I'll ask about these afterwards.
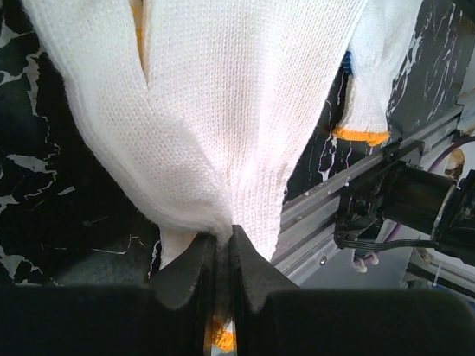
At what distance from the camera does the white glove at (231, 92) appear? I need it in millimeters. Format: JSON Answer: {"result_mm": 147}
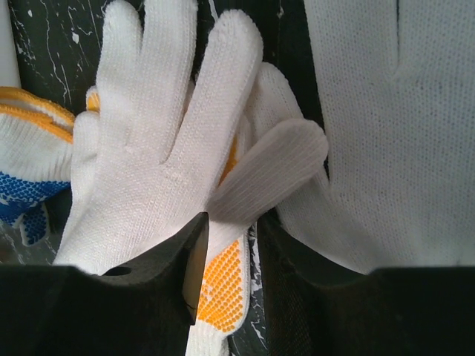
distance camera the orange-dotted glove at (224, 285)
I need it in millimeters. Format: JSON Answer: {"result_mm": 183}
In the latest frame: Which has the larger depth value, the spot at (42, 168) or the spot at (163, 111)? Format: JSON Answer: {"result": "spot at (42, 168)"}
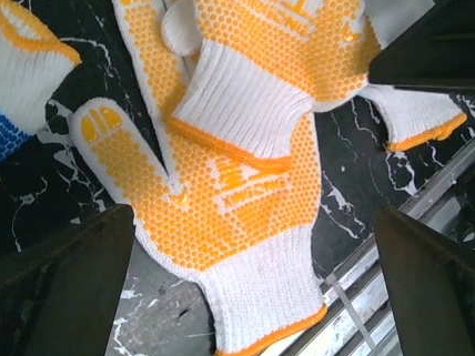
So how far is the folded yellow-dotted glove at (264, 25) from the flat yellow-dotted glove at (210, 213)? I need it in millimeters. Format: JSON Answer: {"result_mm": 113}
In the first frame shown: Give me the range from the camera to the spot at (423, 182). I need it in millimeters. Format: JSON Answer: {"result_mm": 349}
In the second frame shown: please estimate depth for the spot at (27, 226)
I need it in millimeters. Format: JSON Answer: {"result_mm": 297}
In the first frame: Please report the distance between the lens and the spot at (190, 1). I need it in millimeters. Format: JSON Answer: {"result_mm": 124}
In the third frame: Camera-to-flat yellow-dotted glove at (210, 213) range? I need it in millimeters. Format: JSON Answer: {"result_mm": 253}
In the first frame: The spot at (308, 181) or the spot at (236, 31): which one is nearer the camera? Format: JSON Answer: {"result": "spot at (236, 31)"}
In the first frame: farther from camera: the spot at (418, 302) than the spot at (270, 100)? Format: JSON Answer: {"result": false}
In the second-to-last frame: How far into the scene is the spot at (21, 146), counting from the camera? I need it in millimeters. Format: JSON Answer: {"result_mm": 203}
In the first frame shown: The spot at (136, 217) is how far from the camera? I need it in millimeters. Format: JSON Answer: {"result_mm": 149}
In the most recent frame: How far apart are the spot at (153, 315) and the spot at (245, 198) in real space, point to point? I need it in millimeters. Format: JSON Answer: {"result_mm": 84}
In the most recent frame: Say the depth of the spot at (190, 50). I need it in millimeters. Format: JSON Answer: {"result_mm": 242}
